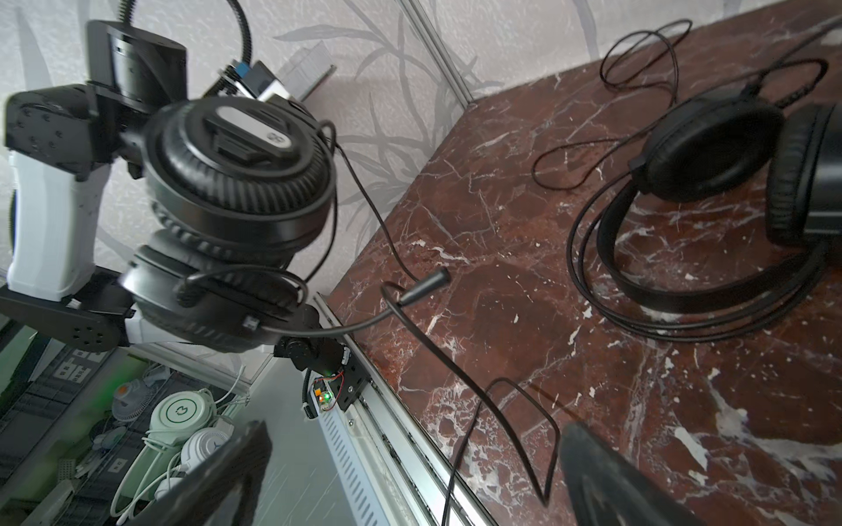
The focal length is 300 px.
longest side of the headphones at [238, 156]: 14 cm
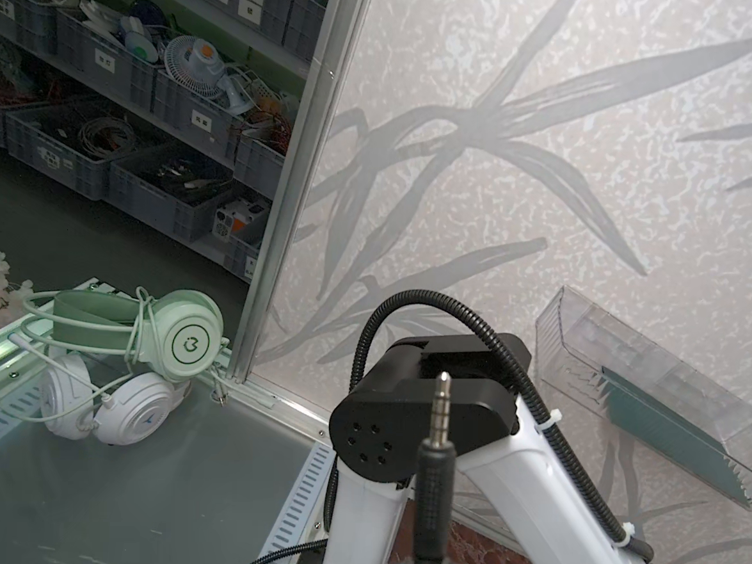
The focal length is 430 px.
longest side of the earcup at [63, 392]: 10 cm
